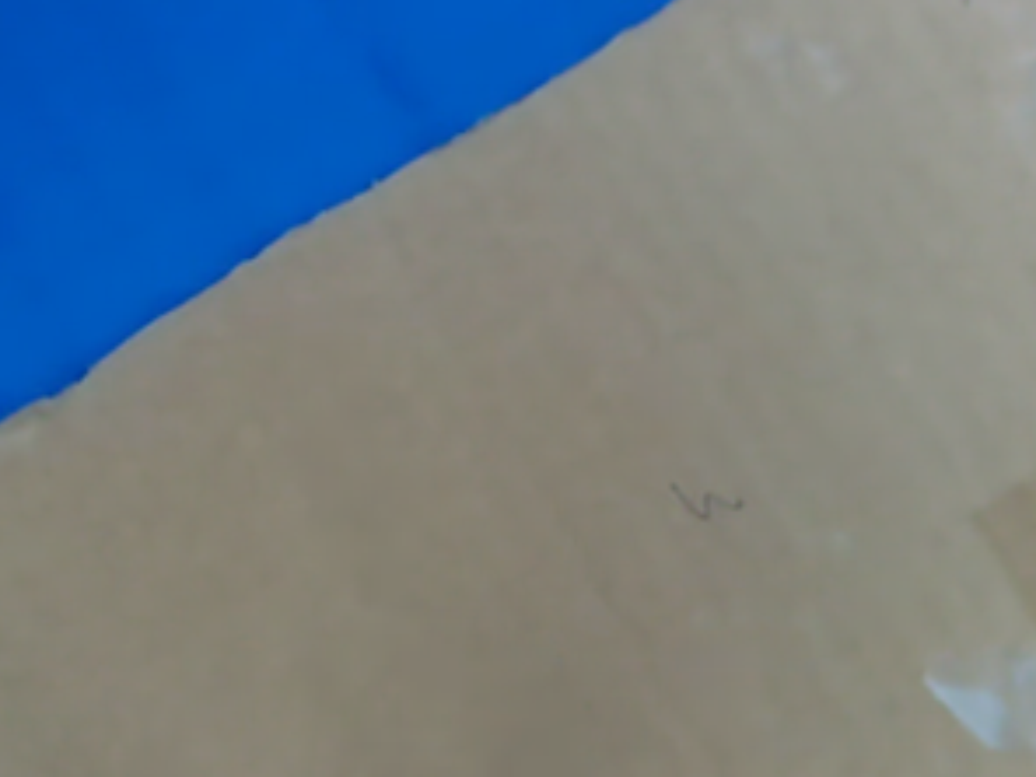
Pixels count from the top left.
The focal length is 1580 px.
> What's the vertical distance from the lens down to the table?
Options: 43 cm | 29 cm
29 cm
